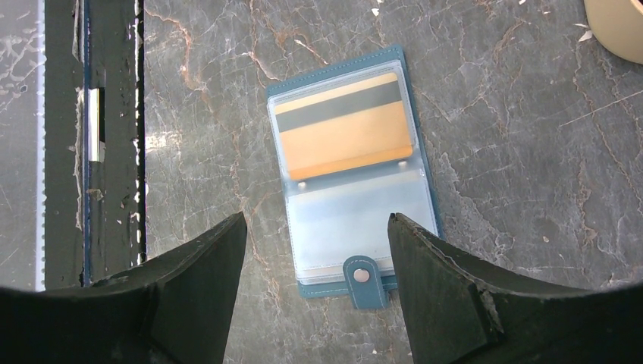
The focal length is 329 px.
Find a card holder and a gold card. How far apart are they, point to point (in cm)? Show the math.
Card holder: at (356, 220), depth ~ 21.3 cm
Gold card: at (345, 128), depth ~ 21.6 cm
Gap across the image ~ 6.0 cm
Depth gap = 21.6 - 21.3 = 0.3 cm
Distance = sqrt(gap across the image**2 + depth gap**2) = sqrt(6.0**2 + 0.3**2) = 6.0 cm
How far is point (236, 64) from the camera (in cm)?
26.4
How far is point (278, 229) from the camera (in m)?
0.24
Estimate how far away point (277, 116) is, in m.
0.23
